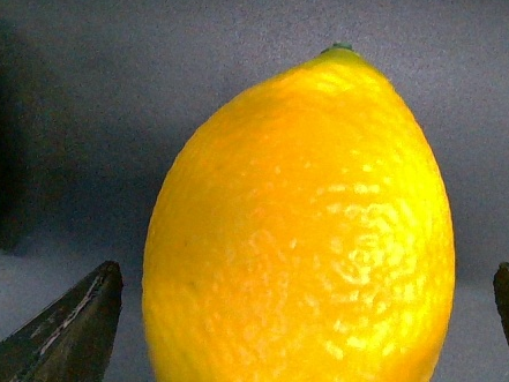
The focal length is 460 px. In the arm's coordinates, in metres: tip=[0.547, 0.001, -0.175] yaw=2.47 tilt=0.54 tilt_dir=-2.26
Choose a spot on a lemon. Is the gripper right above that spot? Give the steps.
Lemon: pixel (302, 253)
Where the gripper would land: (303, 279)
Error right in the image ≈ -0.003 m
Error up in the image ≈ 0.010 m
Image right, in the arm's axes = (cos(yaw), sin(yaw)) = (cos(2.47), sin(2.47)) = (-0.783, 0.622)
Image up, in the arm's axes = (-sin(yaw), cos(yaw)) = (-0.622, -0.783)
Move = error right × image right + error up × image up = -0.003 × (-0.783, 0.622) + 0.010 × (-0.622, -0.783) = (-0.004, -0.010) m
Goal = tip + move = (0.547, 0.001) + (-0.004, -0.010) = (0.543, -0.009) m
Length of the move = √((-0.004)² + (-0.010)²) = 0.011 m
Lined up (within 0.02 m)? 0.011 < 0.02, so yes
